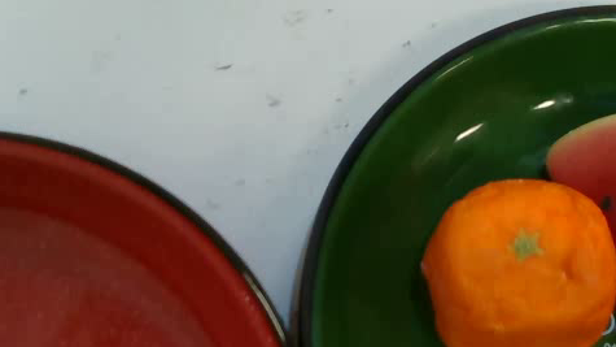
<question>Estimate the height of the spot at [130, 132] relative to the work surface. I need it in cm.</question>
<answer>about 0.0cm</answer>
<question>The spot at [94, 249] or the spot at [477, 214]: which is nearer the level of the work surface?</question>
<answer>the spot at [94, 249]</answer>
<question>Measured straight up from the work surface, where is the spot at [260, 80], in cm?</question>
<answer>about 0.0cm</answer>
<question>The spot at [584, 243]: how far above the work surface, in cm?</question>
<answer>about 5.4cm</answer>
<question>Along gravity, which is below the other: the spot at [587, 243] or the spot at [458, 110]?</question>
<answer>the spot at [458, 110]</answer>
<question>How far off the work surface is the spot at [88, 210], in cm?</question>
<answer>about 2.6cm</answer>
